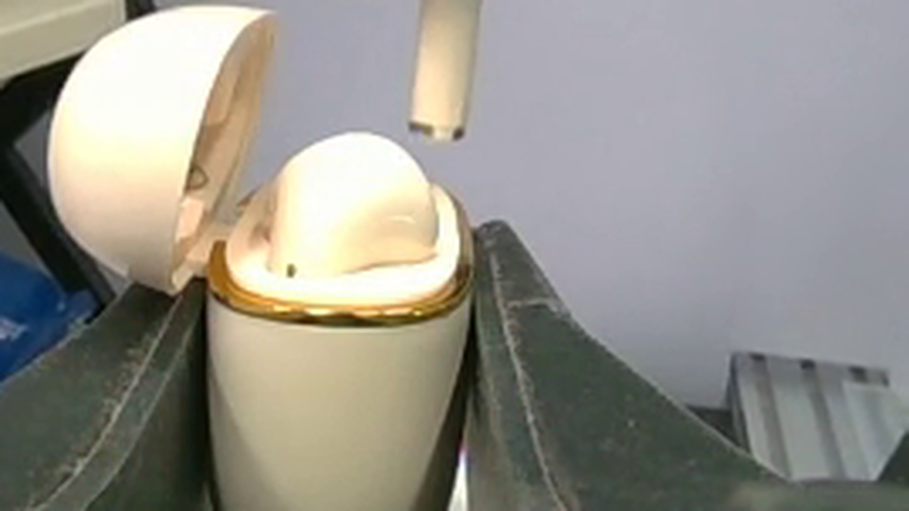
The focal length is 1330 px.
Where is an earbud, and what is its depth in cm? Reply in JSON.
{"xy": [353, 208], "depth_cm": 11.1}
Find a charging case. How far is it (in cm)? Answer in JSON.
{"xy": [332, 377], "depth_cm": 10.4}
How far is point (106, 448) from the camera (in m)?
0.087
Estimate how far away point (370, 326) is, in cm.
10.4
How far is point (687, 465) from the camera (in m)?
0.080
